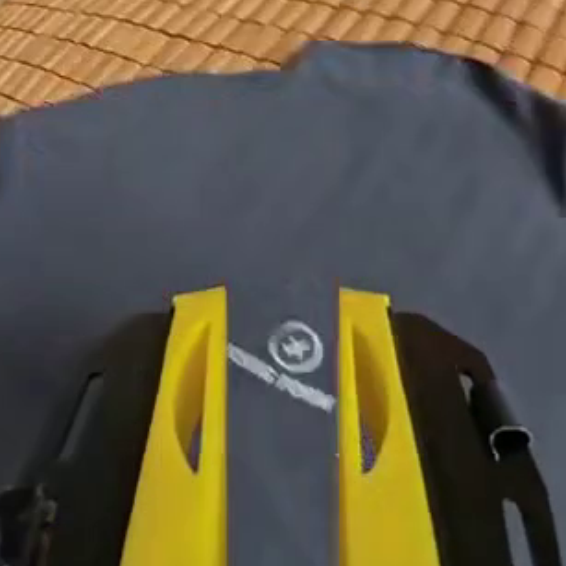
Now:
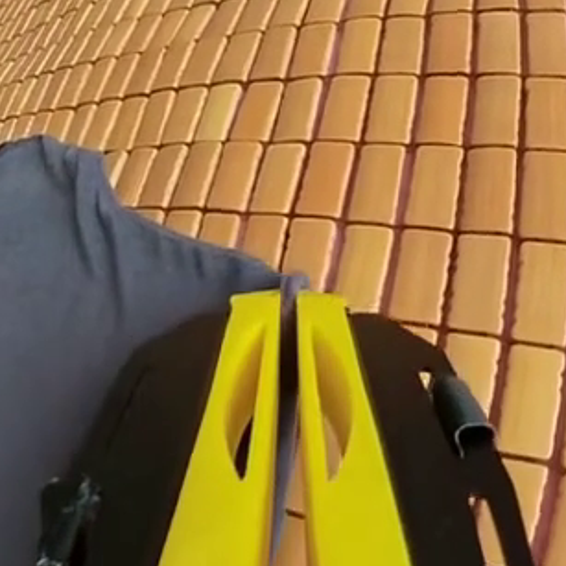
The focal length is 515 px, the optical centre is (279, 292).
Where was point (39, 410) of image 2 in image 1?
[496, 313]
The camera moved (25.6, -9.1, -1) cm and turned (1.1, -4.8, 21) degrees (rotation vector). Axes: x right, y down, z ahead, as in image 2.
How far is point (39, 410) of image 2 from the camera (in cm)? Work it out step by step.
Same point in image 1: (496, 313)
Lens distortion: too large to triangulate
Depth by eye ≈ 25.2 cm
